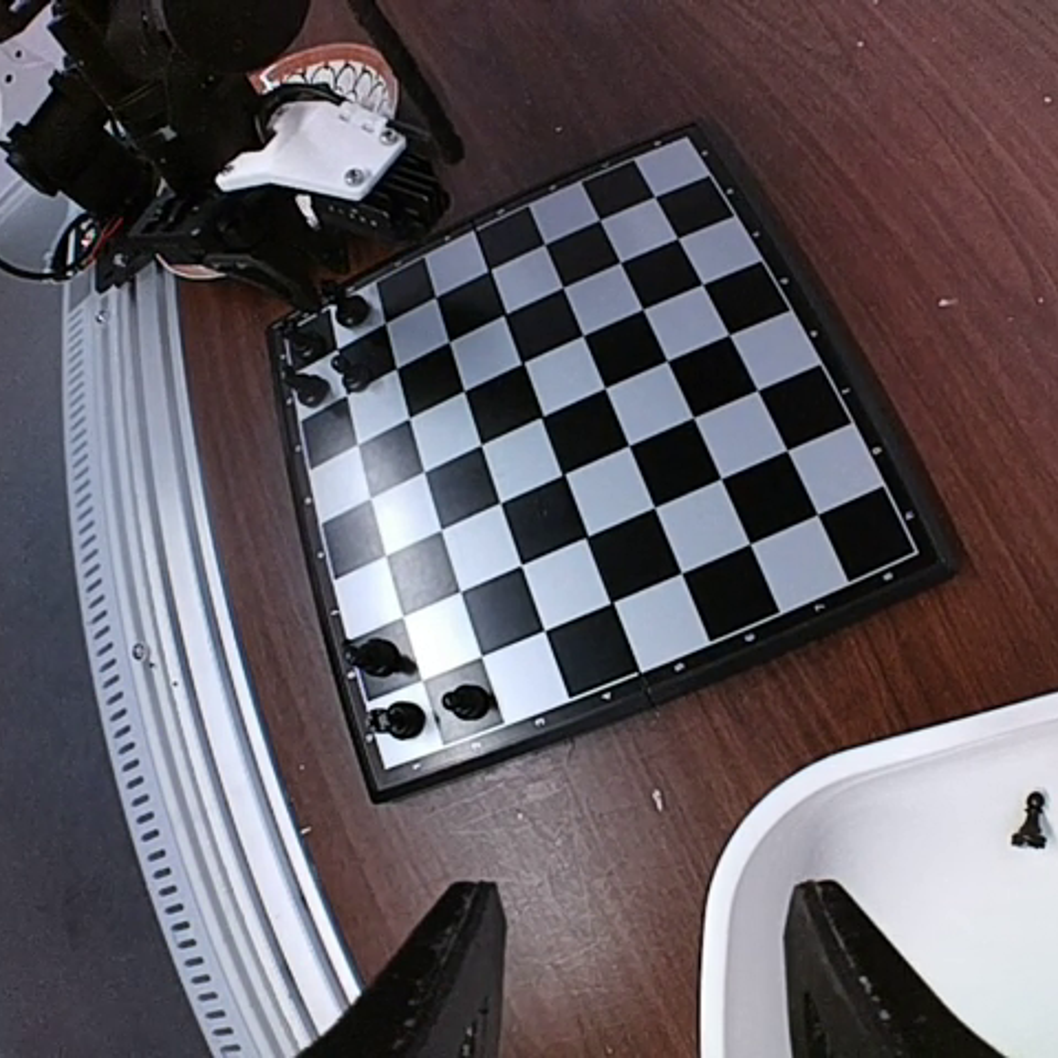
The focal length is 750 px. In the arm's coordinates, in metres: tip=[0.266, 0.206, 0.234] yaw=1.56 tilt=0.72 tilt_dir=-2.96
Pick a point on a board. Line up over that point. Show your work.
Board: pixel (618, 472)
Going straight down, the gripper lands at: (733, 796)
Gap right in the image: about -0.044 m
Gap up in the image: about 0.142 m
Image right, in the arm's axes = (cos(yaw), sin(yaw)) = (cos(1.56), sin(1.56)) = (0.011, 1.000)
Image up, in the arm's axes = (-sin(yaw), cos(yaw)) = (-1.000, 0.011)
Move = gap right * image right + gap up * image up = -0.044 * (0.011, 1.000) + 0.142 * (-1.000, 0.011) = (-0.142, -0.042) m
New position = tip + move = (0.266, 0.206) + (-0.142, -0.042) = (0.124, 0.164) m
Distance to move = sqrt((-0.142)^2 + (-0.042)^2) = 0.148 m
Lined up before the move (within 0.02 m)? 0.148 >= 0.02, so no
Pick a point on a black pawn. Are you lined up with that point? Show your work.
Black pawn: pixel (380, 660)
Going straight down, the gripper lands at: (733, 796)
Gap right in the image: about -0.156 m
Gap up in the image: about 0.060 m
Image right, in the arm's axes = (cos(yaw), sin(yaw)) = (cos(1.56), sin(1.56)) = (0.011, 1.000)
Image up, in the arm's axes = (-sin(yaw), cos(yaw)) = (-1.000, 0.011)
Move = gap right * image right + gap up * image up = -0.156 * (0.011, 1.000) + 0.060 * (-1.000, 0.011) = (-0.062, -0.155) m
New position = tip + move = (0.266, 0.206) + (-0.062, -0.155) = (0.204, 0.051) m
Distance to move = sqrt((-0.062)^2 + (-0.155)^2) = 0.167 m
Lined up (within 0.02 m)? 0.167 >= 0.02, so no
